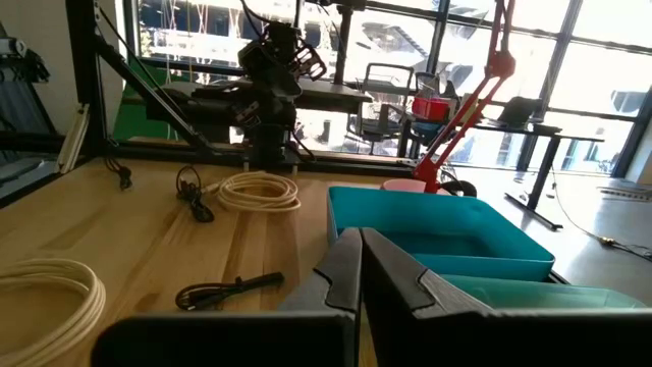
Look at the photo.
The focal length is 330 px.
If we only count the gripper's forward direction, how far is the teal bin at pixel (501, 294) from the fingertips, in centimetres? 15.9 cm
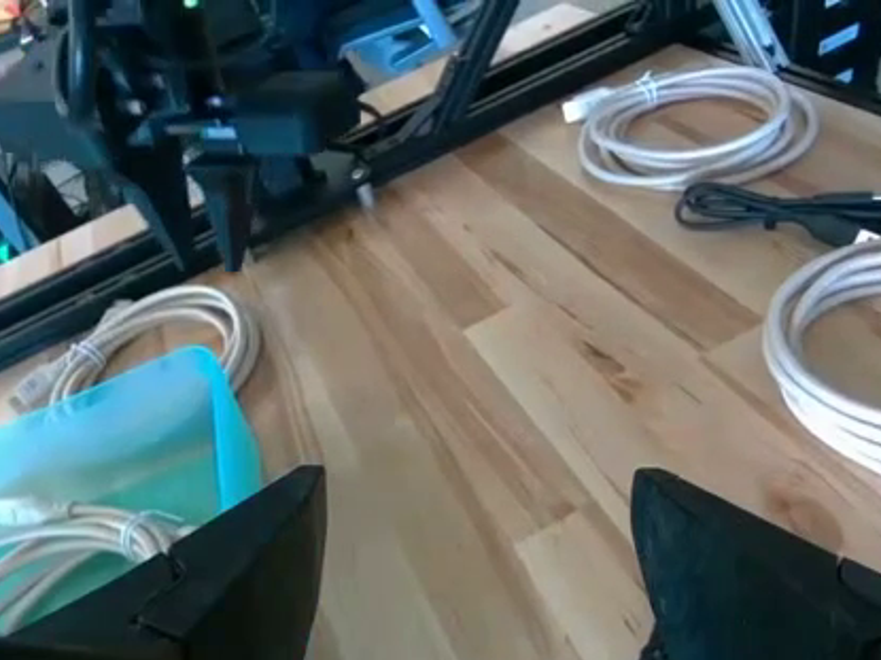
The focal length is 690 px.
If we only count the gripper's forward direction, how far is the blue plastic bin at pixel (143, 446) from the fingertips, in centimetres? 26.5 cm
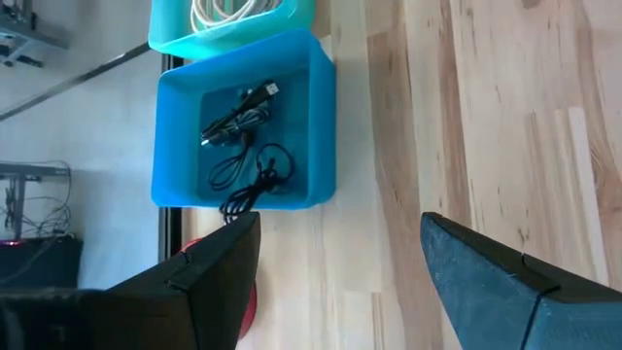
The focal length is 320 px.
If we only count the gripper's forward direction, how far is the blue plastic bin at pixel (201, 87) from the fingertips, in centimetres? 39.1 cm
